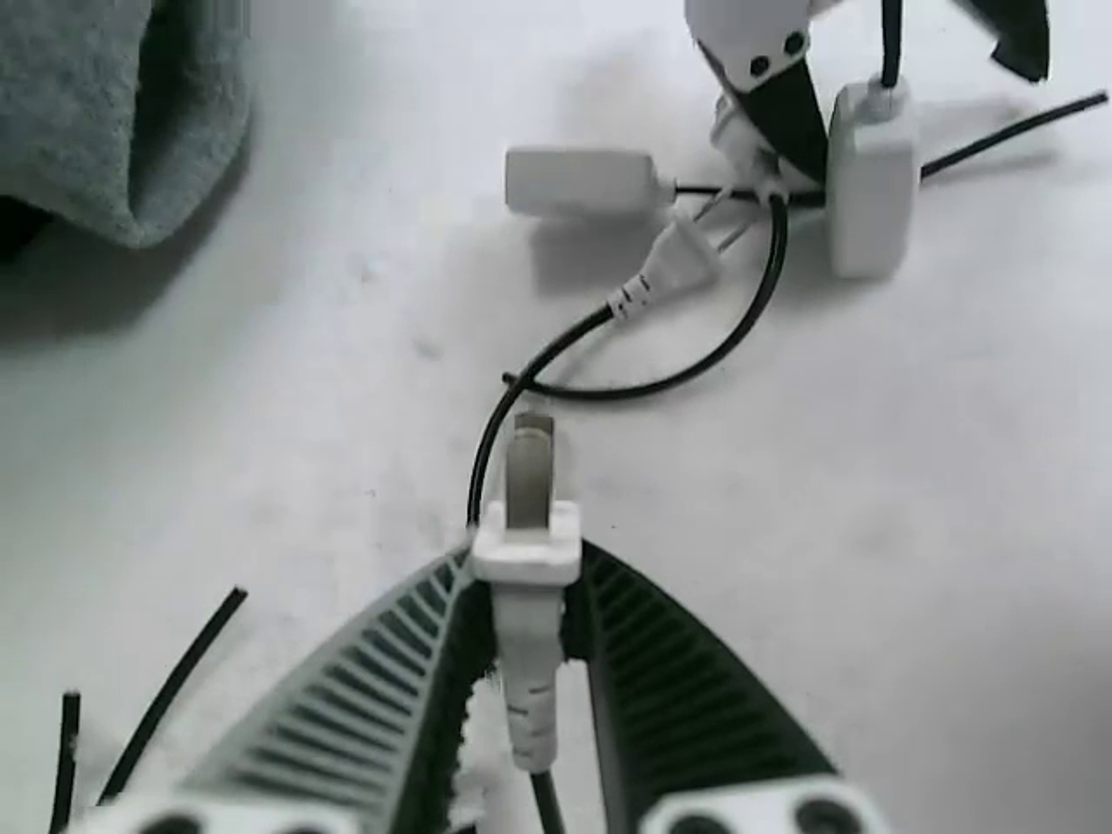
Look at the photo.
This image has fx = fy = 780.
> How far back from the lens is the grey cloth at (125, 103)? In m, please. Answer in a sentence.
From the viewpoint of this photo, the grey cloth at (125, 103) is 0.275m away.
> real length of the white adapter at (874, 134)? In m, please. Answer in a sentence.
Physically, the white adapter at (874, 134) is about 0.058m in length.
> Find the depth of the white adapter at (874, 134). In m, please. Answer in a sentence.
Judging by eye, the white adapter at (874, 134) is 0.219m from the camera.
